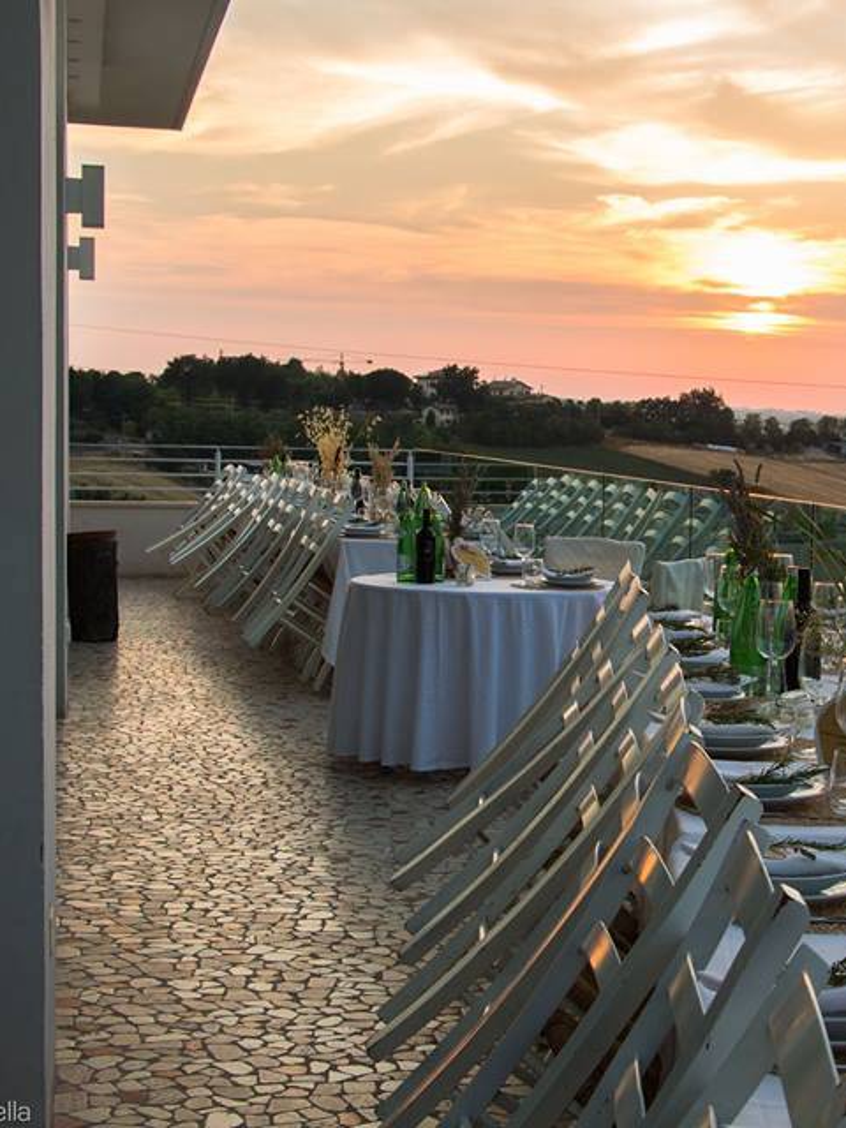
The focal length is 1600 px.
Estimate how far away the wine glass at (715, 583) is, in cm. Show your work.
Edge pixels: (715, 548), (709, 612)
Actual size: about 19.6 cm
Size in pixels = sqrt((715 - 709)^2 + (612 - 548)^2) = 64 px
Distance = focal length * actual size / size in pixels = 1600 * 19.6 / 64 = 490.0 cm
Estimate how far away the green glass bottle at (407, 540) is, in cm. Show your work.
Edge pixels: (408, 488), (406, 582)
Actual size: about 36.9 cm
Size in pixels = sqrt((408 - 406)^2 + (582 - 488)^2) = 94 px
Distance = focal length * actual size / size in pixels = 1600 * 36.9 / 94 = 628.1 cm
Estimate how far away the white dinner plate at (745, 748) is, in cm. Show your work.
Edge pixels: (704, 748), (788, 747)
Actual size: about 15.5 cm
Size in pixels = sqrt((788 - 704)^2 + (748 - 747)^2) = 84 px
Distance = focal length * actual size / size in pixels = 1600 * 15.5 / 84 = 295.2 cm
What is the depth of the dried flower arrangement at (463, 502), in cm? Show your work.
Edge pixels: (470, 463), (451, 542)
Actual size: about 31.7 cm
Size in pixels = sqrt((470 - 451)^2 + (542 - 463)^2) = 81 px
Distance = focal length * actual size / size in pixels = 1600 * 31.7 / 81 = 626.2 cm
